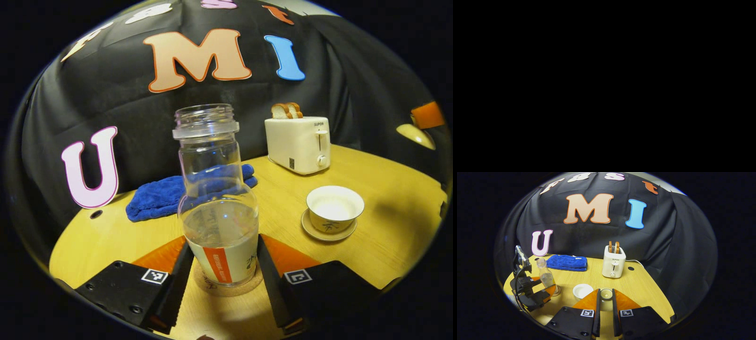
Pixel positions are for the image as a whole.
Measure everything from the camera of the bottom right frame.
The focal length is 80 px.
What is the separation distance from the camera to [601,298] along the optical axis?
0.396 ft

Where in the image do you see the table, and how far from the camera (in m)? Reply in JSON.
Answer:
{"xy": [643, 289], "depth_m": 0.389}

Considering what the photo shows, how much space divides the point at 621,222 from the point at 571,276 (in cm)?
59.0

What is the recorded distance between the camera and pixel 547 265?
1.470 ft

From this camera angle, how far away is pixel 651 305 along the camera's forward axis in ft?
0.851

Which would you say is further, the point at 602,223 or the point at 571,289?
the point at 602,223

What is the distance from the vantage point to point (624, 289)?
39.0cm

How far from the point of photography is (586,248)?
2.214ft

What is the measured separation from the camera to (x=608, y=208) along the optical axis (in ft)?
1.567

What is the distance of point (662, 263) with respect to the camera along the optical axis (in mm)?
675

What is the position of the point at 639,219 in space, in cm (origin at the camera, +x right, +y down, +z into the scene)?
(28.1, -37.4, 51.5)

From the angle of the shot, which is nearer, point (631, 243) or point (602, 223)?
point (602, 223)

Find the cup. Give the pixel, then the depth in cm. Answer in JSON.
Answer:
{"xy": [582, 290], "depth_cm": 28.9}

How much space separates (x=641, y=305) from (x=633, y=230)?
2.013ft

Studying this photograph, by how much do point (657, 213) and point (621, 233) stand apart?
17.94 inches

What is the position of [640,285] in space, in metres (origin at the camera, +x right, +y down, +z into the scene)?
(0.220, 0.198, 0.423)

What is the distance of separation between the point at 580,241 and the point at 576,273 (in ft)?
1.119

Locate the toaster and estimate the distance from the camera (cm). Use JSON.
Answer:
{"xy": [613, 265], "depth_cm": 42.5}

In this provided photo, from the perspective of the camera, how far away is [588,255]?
2.317 ft

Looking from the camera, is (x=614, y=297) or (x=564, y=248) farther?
(x=564, y=248)
